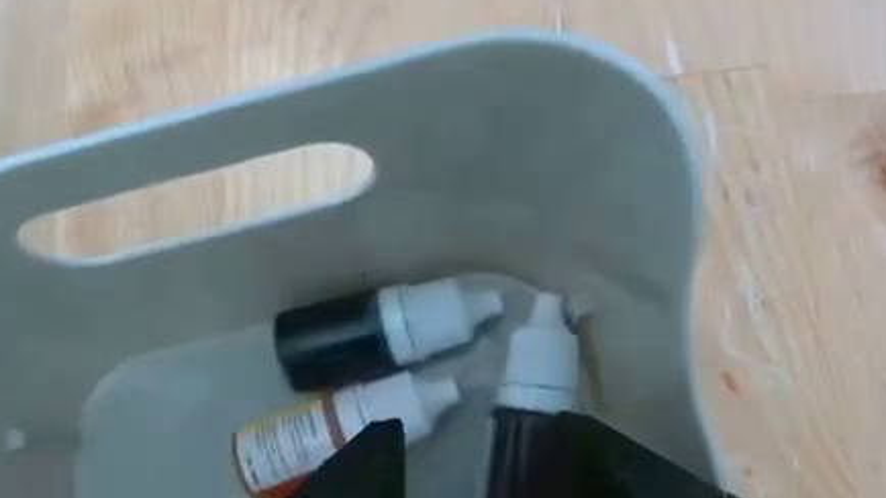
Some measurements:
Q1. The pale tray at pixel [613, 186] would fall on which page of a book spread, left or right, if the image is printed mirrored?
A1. left

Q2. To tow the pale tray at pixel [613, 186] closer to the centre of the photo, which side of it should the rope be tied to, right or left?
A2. left

